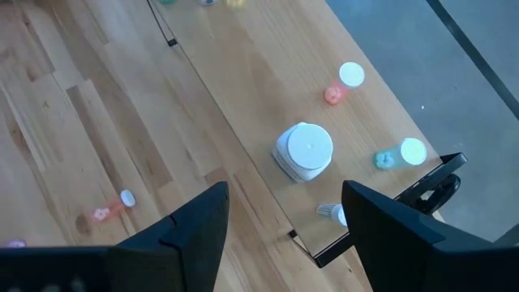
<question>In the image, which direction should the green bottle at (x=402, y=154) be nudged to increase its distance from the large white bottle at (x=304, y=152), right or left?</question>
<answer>Right</answer>
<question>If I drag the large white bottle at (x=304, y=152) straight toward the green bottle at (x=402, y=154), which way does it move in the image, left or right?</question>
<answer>Right</answer>
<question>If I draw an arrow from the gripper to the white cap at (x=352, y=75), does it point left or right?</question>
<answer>Right</answer>
